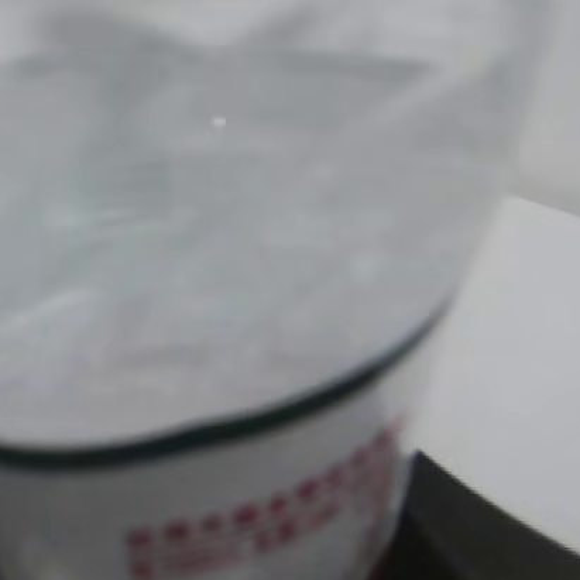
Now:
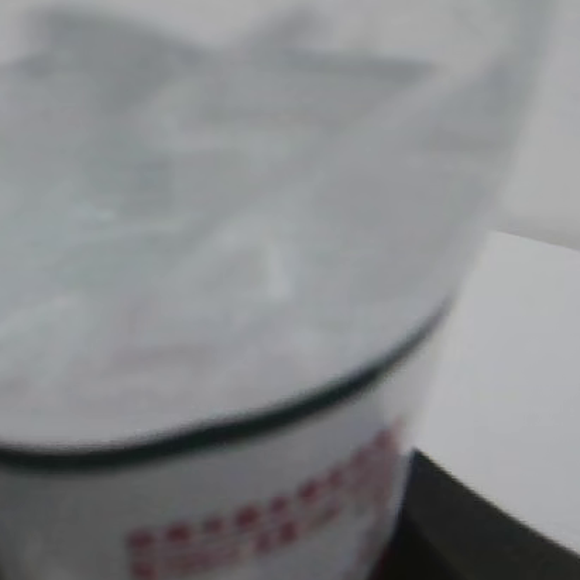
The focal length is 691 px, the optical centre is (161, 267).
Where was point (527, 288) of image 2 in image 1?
out of view
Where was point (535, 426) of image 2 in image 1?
out of view
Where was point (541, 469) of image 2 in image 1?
out of view
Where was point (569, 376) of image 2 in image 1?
out of view
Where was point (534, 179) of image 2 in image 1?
out of view
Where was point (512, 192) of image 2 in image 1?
out of view
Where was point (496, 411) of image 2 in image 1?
out of view
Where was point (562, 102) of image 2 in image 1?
out of view
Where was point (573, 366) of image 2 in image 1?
out of view
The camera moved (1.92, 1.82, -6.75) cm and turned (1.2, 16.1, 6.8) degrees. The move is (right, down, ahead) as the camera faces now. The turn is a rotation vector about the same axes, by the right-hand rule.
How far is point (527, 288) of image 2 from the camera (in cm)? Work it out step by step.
Match in image 1: out of view, so can't triangulate
Estimated depth ≈ 38.4 cm
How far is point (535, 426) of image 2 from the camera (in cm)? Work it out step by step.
Match in image 1: out of view, so can't triangulate
Estimated depth ≈ 29.9 cm
